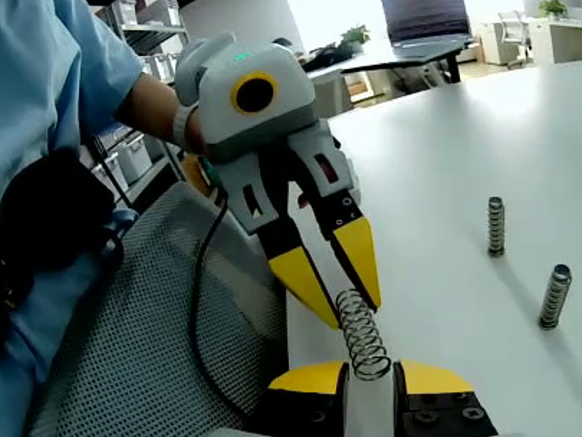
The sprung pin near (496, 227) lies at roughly 209 mm from the camera.
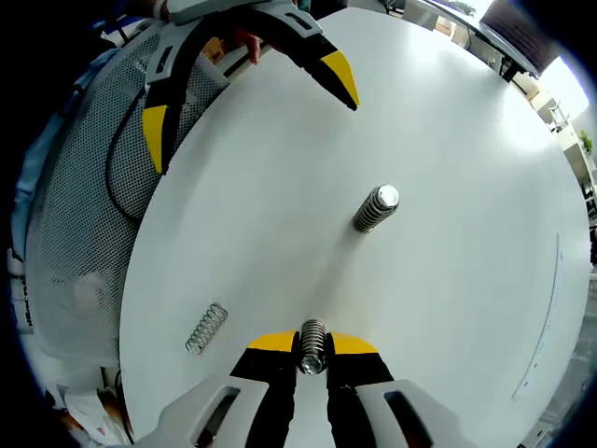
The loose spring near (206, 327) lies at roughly 129 mm from the camera.
